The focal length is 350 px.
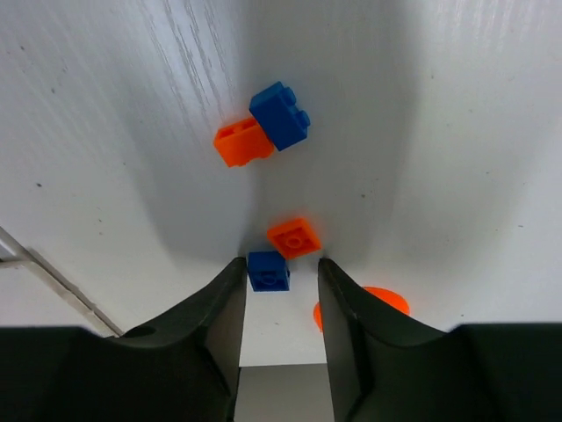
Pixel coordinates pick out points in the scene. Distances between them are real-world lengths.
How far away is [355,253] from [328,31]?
0.281ft

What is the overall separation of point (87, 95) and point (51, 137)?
0.023m

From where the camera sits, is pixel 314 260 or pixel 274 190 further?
pixel 314 260

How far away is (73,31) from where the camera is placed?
8.8cm

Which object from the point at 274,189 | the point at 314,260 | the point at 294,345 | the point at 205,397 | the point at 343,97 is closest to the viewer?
the point at 205,397

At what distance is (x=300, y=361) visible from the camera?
219 mm

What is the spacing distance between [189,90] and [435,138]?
0.243ft

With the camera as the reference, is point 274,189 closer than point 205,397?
No

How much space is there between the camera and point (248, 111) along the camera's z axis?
3.97 inches

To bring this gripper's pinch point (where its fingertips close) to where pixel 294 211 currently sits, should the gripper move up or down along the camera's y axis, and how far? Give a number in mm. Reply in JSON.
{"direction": "up", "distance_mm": 23}

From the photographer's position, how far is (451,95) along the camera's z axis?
0.094 metres

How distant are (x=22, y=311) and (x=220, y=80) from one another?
164 millimetres

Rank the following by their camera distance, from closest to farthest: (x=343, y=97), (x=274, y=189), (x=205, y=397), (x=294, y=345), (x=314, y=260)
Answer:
(x=205, y=397) < (x=343, y=97) < (x=274, y=189) < (x=314, y=260) < (x=294, y=345)

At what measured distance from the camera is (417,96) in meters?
0.095

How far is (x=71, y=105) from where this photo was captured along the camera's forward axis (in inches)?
4.04

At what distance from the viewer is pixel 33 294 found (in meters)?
0.160

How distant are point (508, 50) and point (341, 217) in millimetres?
70

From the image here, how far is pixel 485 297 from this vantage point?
0.159 metres

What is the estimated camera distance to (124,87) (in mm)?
98

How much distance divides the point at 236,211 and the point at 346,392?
7.4 cm

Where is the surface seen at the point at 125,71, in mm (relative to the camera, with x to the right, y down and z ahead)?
(-45, -40, 95)

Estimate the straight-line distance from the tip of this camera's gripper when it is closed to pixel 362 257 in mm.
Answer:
35

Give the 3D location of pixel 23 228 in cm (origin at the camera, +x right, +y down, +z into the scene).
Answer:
(-11.0, 0.5, 14.3)

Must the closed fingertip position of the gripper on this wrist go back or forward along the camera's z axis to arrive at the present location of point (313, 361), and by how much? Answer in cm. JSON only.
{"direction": "forward", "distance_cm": 6.9}

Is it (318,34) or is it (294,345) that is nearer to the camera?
(318,34)

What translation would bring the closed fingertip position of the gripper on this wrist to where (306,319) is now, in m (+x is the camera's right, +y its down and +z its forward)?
(0.013, 0.033, 0.033)

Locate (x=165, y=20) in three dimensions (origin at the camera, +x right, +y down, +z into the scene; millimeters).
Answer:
(-30, -48, 85)
